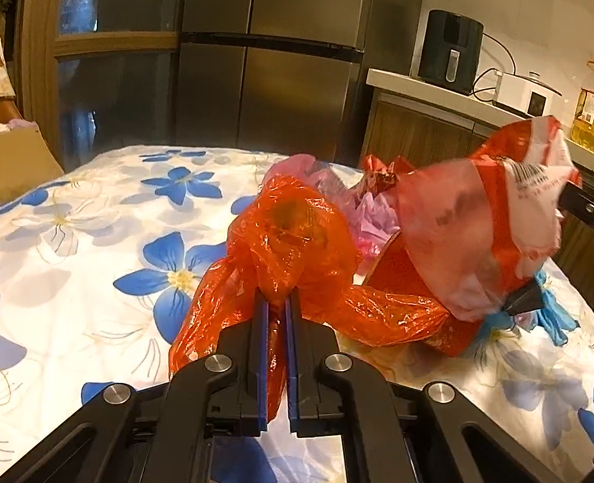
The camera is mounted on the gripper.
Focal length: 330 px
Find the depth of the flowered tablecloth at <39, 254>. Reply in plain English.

The depth at the flowered tablecloth at <39, 254> is 20.1 centimeters.

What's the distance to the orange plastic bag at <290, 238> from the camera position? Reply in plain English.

The camera sees the orange plastic bag at <290, 238> at a depth of 12.6 centimeters.

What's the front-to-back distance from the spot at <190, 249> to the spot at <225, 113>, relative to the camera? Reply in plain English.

The depth of the spot at <225, 113> exceeds that of the spot at <190, 249> by 78.9 centimeters.

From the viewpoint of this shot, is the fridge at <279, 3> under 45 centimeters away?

No.

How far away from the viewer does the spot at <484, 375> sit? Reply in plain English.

The photo places the spot at <484, 375> at a depth of 20.5 centimeters.

